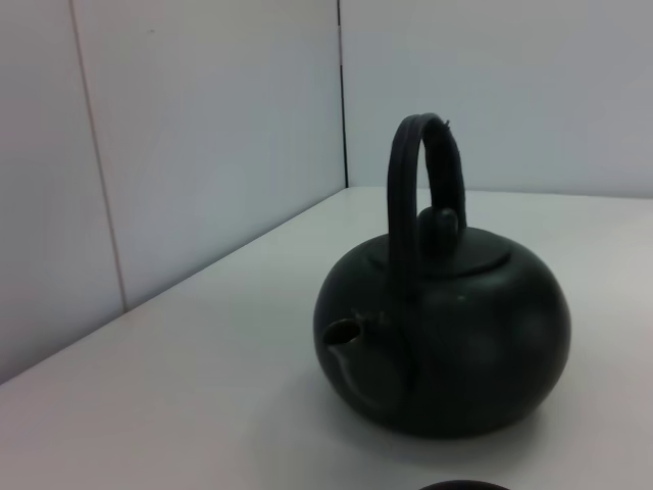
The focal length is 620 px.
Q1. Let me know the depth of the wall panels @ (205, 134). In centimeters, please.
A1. Seen from the camera, the wall panels @ (205, 134) lies at a depth of 57.6 centimeters.

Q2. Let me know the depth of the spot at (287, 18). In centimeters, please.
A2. Seen from the camera, the spot at (287, 18) lies at a depth of 68.0 centimeters.

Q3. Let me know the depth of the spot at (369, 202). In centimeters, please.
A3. Seen from the camera, the spot at (369, 202) lies at a depth of 76.4 centimeters.

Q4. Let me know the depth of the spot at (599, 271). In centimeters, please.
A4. Seen from the camera, the spot at (599, 271) lies at a depth of 50.5 centimeters.

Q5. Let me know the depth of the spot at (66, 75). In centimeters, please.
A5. Seen from the camera, the spot at (66, 75) lies at a depth of 43.9 centimeters.

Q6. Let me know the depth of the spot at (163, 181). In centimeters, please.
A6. Seen from the camera, the spot at (163, 181) lies at a depth of 53.3 centimeters.

